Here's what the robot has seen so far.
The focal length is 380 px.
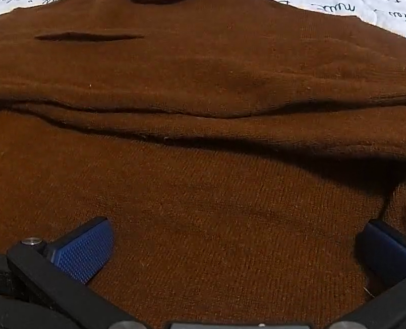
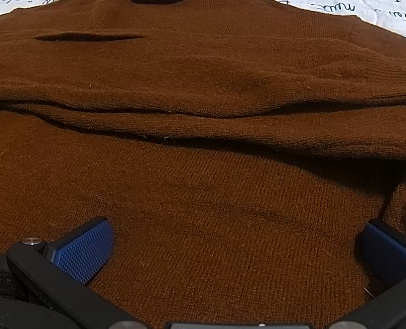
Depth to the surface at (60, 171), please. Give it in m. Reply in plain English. Looking through the camera, the surface at (60, 171) is about 0.166 metres away.
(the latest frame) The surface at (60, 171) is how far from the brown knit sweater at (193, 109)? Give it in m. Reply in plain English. The vector from the brown knit sweater at (193, 109) to the surface at (60, 171) has a length of 0.072 metres.
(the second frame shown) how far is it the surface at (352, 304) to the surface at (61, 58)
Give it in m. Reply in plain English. The Euclidean distance from the surface at (352, 304) to the surface at (61, 58) measures 0.226 metres.
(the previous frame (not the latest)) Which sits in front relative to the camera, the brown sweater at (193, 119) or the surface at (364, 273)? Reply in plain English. Between the brown sweater at (193, 119) and the surface at (364, 273), the one that comes first in depth is the surface at (364, 273).
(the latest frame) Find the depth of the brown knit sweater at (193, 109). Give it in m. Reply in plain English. The brown knit sweater at (193, 109) has a depth from the camera of 0.187 metres.
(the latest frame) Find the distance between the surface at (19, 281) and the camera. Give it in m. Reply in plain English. The z-distance from the camera to the surface at (19, 281) is 0.083 metres.
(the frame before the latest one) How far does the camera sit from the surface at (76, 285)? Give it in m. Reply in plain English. Along the camera's viewing axis, the surface at (76, 285) is 0.073 metres out.
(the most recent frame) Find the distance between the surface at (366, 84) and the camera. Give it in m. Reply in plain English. The range from the camera to the surface at (366, 84) is 0.185 metres.
